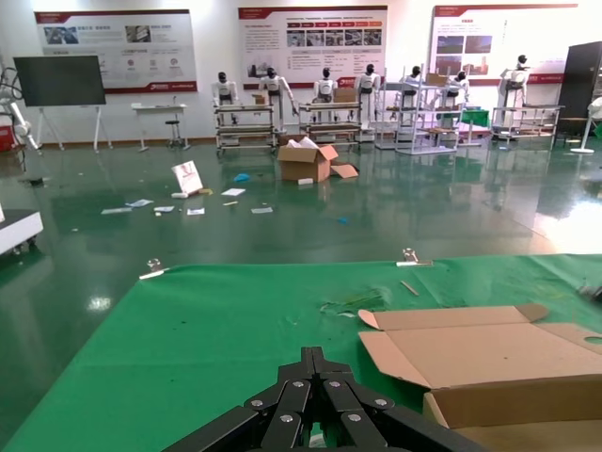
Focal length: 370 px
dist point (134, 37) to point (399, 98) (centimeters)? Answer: approx 403 cm
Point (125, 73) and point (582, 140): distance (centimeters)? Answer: 698 cm or so.
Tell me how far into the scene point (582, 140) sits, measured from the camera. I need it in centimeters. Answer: That's 548 cm.
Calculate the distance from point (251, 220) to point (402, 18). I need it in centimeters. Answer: It comes to 459 cm.
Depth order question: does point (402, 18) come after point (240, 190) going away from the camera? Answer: yep
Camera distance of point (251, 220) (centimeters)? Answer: I'd say 319 cm.
